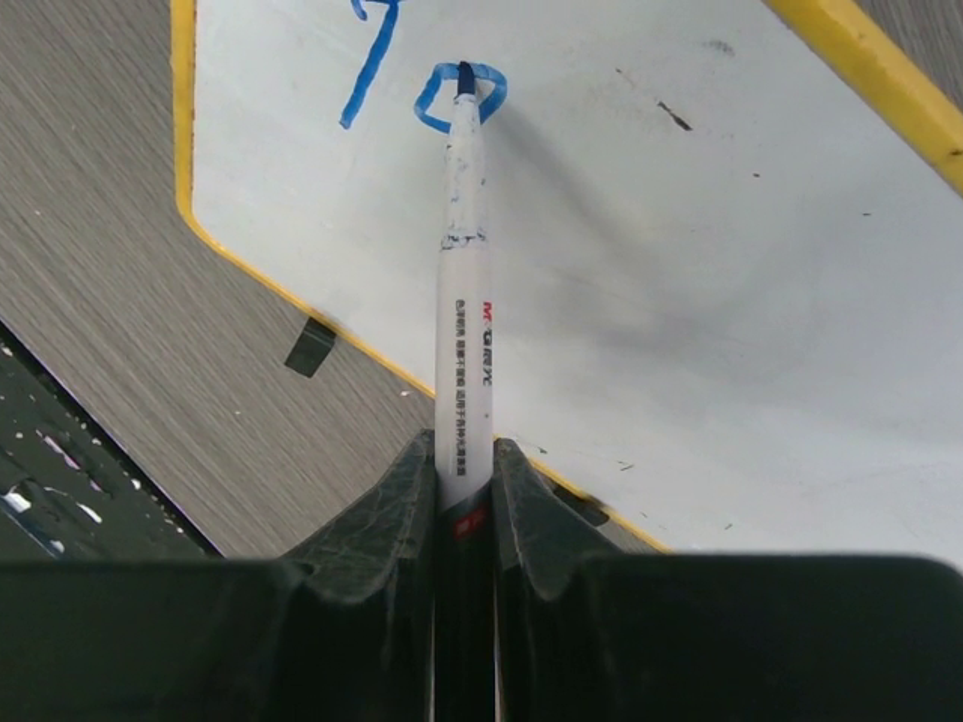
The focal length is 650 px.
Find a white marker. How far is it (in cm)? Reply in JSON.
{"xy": [461, 421], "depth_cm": 11.5}
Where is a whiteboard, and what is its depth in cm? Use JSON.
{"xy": [798, 369], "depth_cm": 14.8}
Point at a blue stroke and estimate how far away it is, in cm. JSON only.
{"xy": [381, 44], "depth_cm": 12.5}
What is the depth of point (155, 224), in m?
0.270
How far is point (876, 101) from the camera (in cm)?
9.0
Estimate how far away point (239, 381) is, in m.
0.296
